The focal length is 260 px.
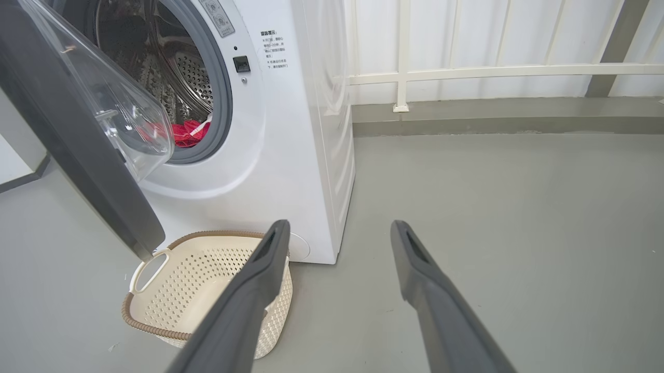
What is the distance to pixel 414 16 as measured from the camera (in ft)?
3.35

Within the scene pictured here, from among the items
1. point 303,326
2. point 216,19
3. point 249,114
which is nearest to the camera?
point 216,19

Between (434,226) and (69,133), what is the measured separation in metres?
0.71

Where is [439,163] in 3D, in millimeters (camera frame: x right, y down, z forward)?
(397, -82, 923)

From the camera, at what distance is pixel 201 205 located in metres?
0.57

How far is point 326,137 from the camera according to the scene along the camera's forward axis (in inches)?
19.56

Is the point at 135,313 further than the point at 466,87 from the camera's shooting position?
No

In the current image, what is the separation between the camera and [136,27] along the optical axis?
1.812 feet

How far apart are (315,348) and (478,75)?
3.861 feet

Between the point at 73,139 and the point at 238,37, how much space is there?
0.26 metres

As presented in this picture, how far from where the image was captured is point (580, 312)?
0.45m

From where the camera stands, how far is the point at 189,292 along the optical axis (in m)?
0.59

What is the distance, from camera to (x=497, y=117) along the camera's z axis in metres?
1.02

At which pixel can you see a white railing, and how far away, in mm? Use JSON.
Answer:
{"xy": [498, 70], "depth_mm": 1052}

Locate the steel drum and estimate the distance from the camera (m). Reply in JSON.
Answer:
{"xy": [192, 77], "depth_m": 0.657}

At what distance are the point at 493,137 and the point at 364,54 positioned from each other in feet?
2.14

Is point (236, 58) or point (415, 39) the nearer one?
point (236, 58)

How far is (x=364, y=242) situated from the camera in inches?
26.57

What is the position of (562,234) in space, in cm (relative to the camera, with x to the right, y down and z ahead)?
(56.3, 11.8, 59.9)
